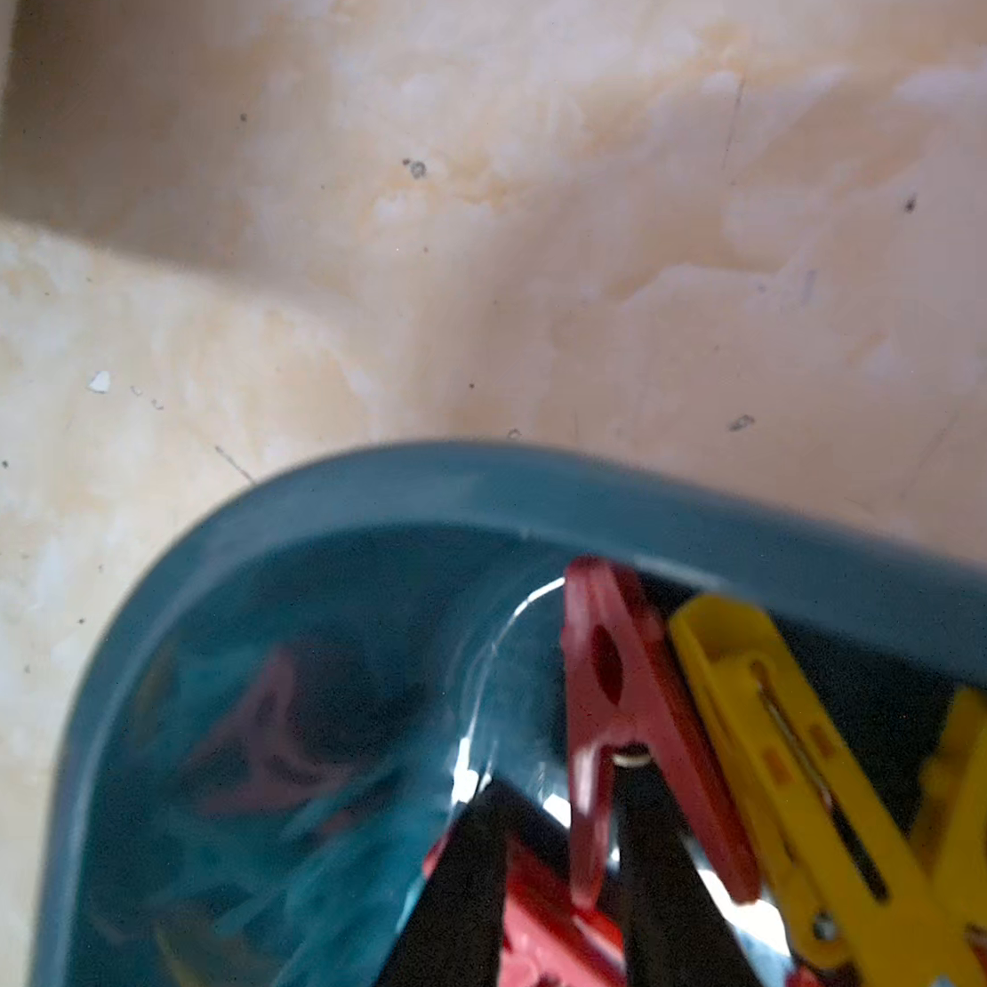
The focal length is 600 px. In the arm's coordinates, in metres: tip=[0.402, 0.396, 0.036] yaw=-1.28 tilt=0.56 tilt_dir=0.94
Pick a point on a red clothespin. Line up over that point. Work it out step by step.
Red clothespin: at (610, 670)
Spot straight below the gripper: (593, 837)
Gap right in the image ≈ 0.003 m
Gap up in the image ≈ 0.027 m
Image right, in the arm's axes = (cos(yaw), sin(yaw)) = (cos(-1.28), sin(-1.28)) = (0.287, -0.958)
Image up, in the arm's axes = (-sin(yaw), cos(yaw)) = (0.958, 0.287)
Move = gap right · image right + gap up · image up = 0.003 · (0.287, -0.958) + 0.027 · (0.958, 0.287) = (0.027, 0.005) m
Target = tip + move = (0.402, 0.396) + (0.027, 0.005) = (0.429, 0.401) m
Length of the move = √(0.027² + 0.005²) = 0.027 m
Lined up before the move (within 0.02 m)? 0.027 ≥ 0.02, so no
